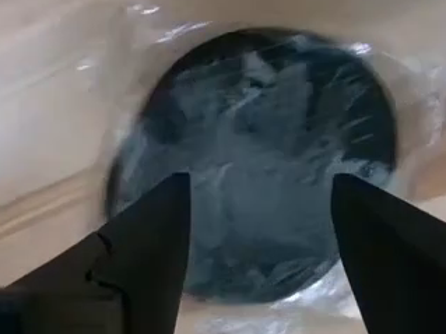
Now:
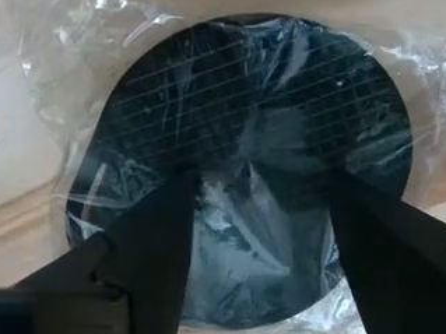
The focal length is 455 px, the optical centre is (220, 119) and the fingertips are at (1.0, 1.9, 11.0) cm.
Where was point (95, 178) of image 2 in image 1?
[129, 163]
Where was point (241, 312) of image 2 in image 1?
[242, 289]
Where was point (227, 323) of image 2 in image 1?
[229, 300]
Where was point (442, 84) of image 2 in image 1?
[428, 100]
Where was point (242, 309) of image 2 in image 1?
[243, 287]
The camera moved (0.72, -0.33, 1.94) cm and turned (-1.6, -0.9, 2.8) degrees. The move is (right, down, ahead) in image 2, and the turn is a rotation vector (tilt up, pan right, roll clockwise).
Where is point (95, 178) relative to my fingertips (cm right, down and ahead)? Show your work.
Same point in image 1: (129, 163)
Lens distortion: small
Corrected for the turn = (129, 163) rotated by (1.6, 0.9, -2.8) degrees = (139, 154)
Shift in x = 139 - 95 = 44 px
Pixels from centre = 139 - 220 = -81 px
Depth = (focal length * move right - pixels from centre * move ahead) / shift = (455 * 0.72 - (-81) * 1.94) / 44 = (327.6 - (-157.14)) / 44 = 484.74 / 44 = 11.0 cm
Right of the camera = (x - centre x) * depth / focal length = (95 - 220) * 11.0 / 455 = -3.0 cm
Down from the camera = (y - centre y) * depth / focal length = (178 - 119) * 11.0 / 455 = 1.4 cm
Offset = (right, down, depth) - fingertips = (-3.0, 1.4, 11.0) - (1.0, 1.9, 11.0) = (-4.0, -0.5, 0.0) cm
Would the fingertips close on that exact spot? maybe
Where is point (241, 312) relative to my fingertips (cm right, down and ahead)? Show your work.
Same point in image 1: (242, 289)
Lens distortion: small
Corrected for the turn = (242, 289) rotated by (1.6, 0.9, -2.8) degrees = (257, 273)
Shift in y = 273 - 312 = -39 px
Pixels from centre = 273 - 119 = 154 px
Depth = (focal length * move down - pixels from centre * move ahead) / shift = (455 * (-0.33) - 154 * 1.94) / (-39) = (-150.15 - 298.76) / (-39) = -448.91 / (-39) = 11.5 cm
Right of the camera = (x - centre x) * depth / focal length = (241 - 220) * 11.5 / 455 = 0.5 cm
Down from the camera = (y - centre y) * depth / focal length = (312 - 119) * 11.5 / 455 = 4.9 cm
Offset = (right, down, depth) - fingertips = (0.5, 4.9, 11.5) - (1.0, 1.9, 11.0) = (-0.5, 3.0, 0.5) cm
Would the fingertips close on that exact spot? no
